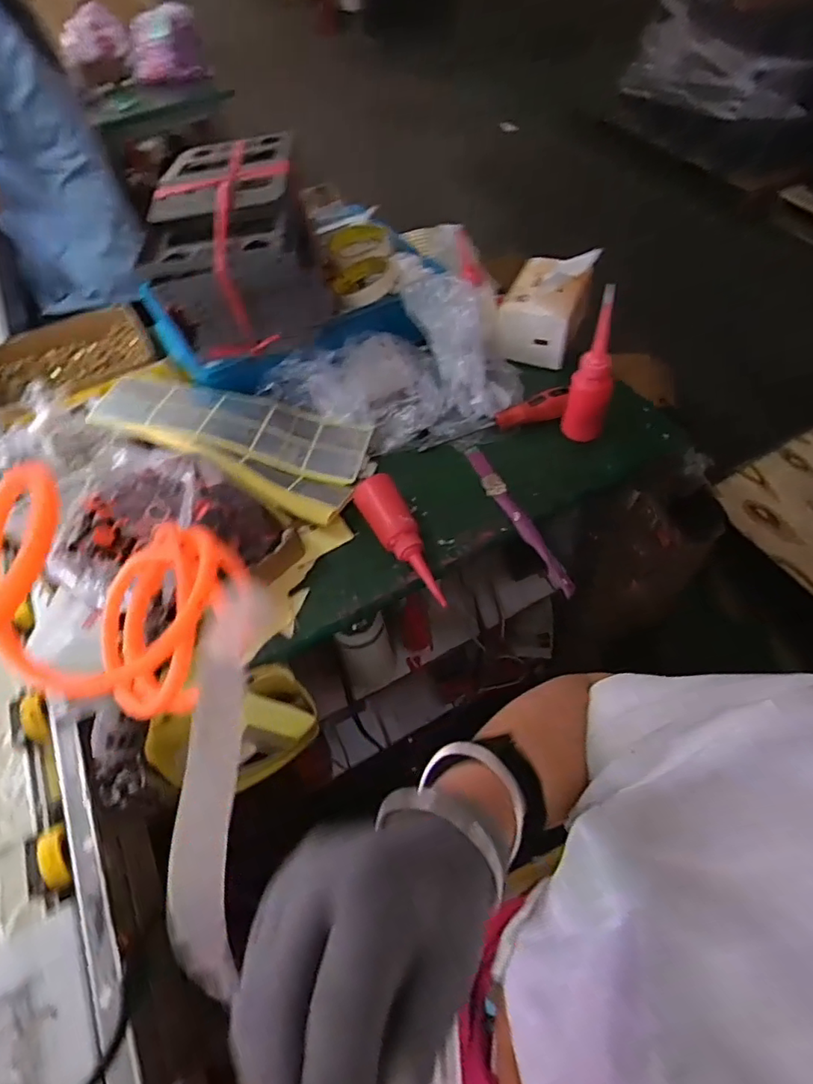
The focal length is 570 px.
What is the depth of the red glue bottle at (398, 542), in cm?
60.4
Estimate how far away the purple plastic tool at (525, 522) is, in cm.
63.3
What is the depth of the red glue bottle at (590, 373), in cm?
62.9
